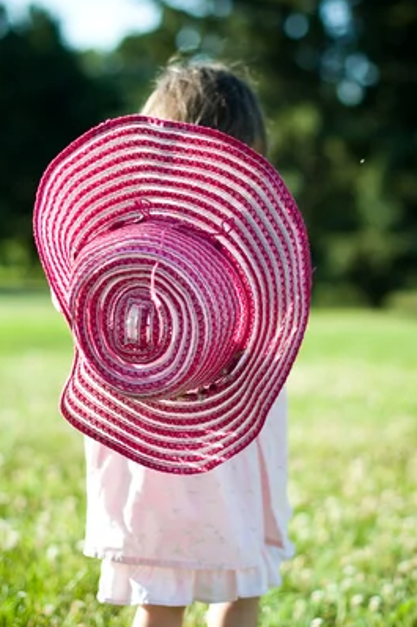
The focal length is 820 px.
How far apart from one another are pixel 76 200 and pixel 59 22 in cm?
5747

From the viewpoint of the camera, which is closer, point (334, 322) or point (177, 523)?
point (177, 523)

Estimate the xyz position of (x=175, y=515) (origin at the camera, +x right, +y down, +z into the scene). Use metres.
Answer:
(-0.10, 0.59, 2.37)

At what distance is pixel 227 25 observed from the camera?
92.3ft

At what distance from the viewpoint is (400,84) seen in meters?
28.9

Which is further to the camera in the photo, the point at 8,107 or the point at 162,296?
the point at 8,107

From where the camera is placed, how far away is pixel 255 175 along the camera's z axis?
211cm

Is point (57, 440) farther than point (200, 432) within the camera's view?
Yes

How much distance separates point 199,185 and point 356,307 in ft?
106

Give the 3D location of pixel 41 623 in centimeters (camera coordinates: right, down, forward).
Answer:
(-62, 114, 297)

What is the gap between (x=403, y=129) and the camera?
96.1ft

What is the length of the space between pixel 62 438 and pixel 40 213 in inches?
154

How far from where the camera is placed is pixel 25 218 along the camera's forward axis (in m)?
49.9

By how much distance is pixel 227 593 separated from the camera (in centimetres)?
241

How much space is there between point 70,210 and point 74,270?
0.27 metres

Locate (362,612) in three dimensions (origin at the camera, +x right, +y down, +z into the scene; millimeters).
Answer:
(624, 1207, 3282)

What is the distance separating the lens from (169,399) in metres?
2.20

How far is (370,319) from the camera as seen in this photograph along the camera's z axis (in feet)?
73.7

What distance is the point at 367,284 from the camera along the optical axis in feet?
111

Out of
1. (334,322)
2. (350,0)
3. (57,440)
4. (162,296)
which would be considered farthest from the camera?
(350,0)

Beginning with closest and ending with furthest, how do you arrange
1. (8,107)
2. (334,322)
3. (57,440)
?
1. (57,440)
2. (334,322)
3. (8,107)

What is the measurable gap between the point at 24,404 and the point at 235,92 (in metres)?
5.47

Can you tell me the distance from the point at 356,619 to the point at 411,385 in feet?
20.8
